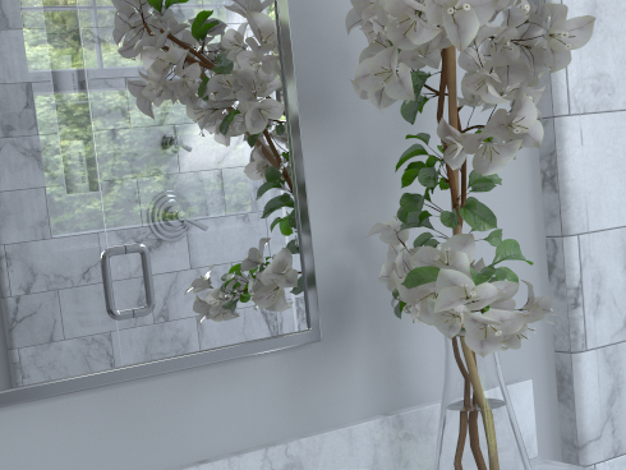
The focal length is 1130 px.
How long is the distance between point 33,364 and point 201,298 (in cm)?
21

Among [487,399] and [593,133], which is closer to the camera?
[487,399]

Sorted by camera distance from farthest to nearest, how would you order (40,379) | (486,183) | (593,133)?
(593,133) → (486,183) → (40,379)

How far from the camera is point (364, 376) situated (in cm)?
141

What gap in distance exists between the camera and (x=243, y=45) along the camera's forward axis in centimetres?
129

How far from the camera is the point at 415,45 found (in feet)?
3.64

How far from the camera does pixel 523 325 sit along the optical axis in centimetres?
110

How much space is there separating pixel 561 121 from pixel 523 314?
520 mm

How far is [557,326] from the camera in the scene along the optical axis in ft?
5.24

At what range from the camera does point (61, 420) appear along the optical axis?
118 centimetres

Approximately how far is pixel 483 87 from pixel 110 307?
445 mm

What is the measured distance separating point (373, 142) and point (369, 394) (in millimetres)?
314

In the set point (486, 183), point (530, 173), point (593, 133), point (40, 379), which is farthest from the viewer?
point (593, 133)

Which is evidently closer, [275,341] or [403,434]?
[275,341]

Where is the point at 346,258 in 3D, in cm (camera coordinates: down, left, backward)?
(3, -4, -140)

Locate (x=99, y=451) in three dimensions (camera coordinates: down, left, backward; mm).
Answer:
(234, 232, -1205)

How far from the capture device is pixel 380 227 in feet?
4.39

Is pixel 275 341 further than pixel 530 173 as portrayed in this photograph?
No

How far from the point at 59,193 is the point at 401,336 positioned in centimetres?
50

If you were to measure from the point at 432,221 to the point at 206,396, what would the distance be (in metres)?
0.39

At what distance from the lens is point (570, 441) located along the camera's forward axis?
62.9 inches

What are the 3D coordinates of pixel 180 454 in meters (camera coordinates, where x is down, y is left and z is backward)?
(0.25, 0.15, -1.26)

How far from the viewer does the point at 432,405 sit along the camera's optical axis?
4.77 feet
